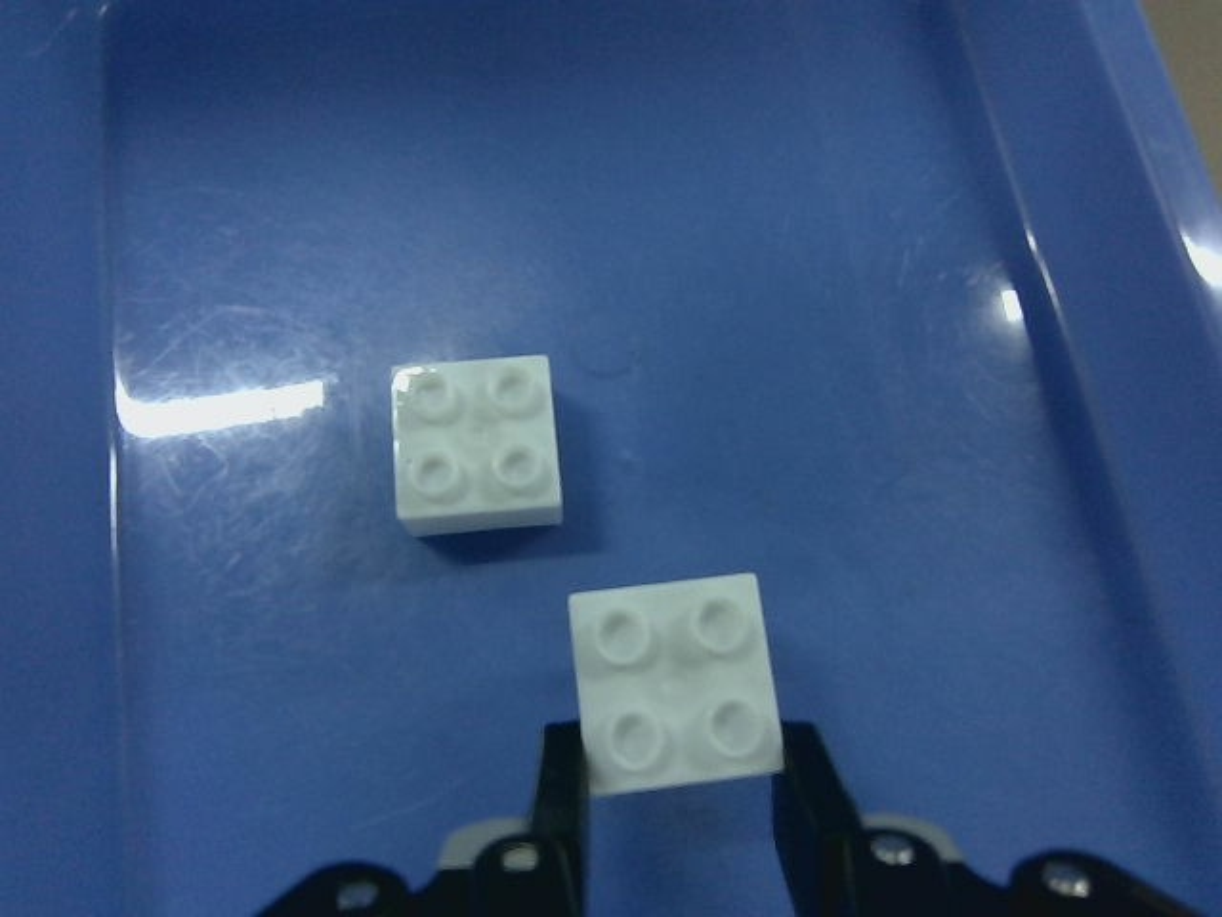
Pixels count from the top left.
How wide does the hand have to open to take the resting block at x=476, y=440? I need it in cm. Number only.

3.1

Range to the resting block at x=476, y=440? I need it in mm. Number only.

172

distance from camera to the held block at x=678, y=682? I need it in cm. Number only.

14.3

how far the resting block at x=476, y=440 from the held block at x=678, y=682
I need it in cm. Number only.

6.2

